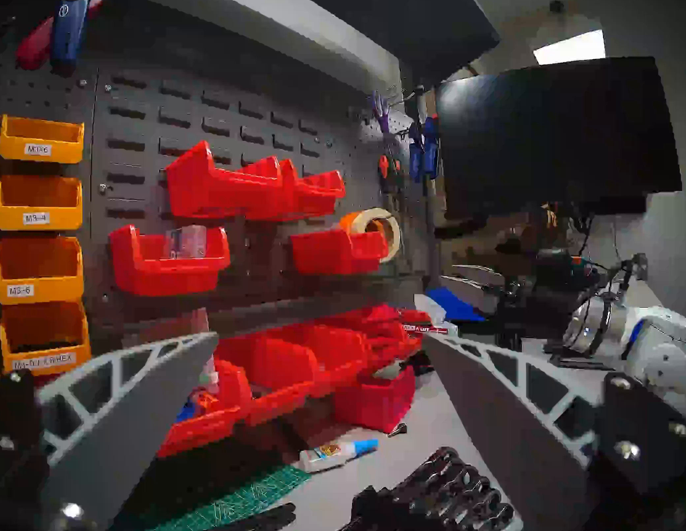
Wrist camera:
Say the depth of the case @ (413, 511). approximately 28.2 centimeters
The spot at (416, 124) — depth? approximately 91.0 centimeters
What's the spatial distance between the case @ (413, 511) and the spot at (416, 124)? approximately 90.8 centimeters
